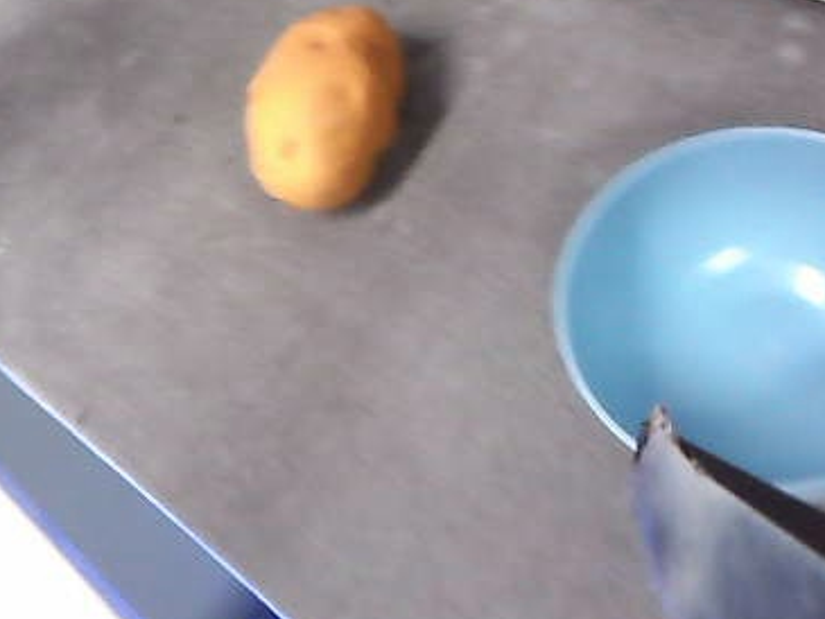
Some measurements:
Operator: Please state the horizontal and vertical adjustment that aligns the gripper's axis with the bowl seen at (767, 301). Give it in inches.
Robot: 6.9 inches right and 3.1 inches down
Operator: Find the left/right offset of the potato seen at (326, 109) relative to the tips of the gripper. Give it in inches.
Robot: 0.7 inches right
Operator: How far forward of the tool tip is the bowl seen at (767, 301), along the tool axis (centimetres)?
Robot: around 22.2 centimetres
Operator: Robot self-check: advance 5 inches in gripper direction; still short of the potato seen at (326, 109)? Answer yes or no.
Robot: yes
